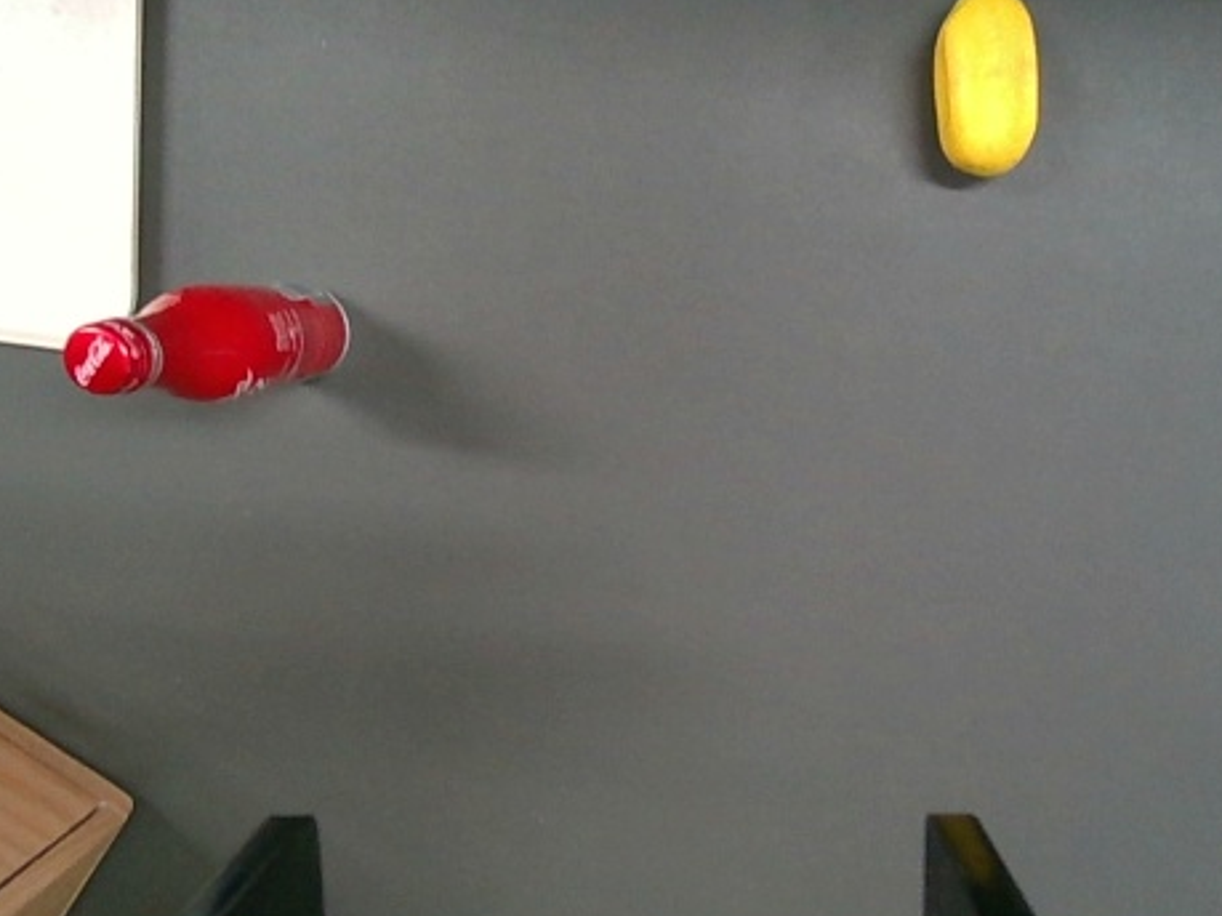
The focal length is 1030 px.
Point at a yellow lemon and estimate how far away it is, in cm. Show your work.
Position in the image: (986, 81)
Endpoints: (933, 81), (1039, 81)
Size in pixels = 1039 - 933 = 106 px
Real size ~ 4.8 cm
Depth = focal length * real size / size in pixels = 1030 * 4.8 / 106 = 46.6 cm
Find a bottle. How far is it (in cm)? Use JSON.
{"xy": [211, 339], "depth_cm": 42.7}
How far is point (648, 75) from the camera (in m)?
0.520
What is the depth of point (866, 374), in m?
0.546
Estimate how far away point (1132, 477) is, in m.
0.553
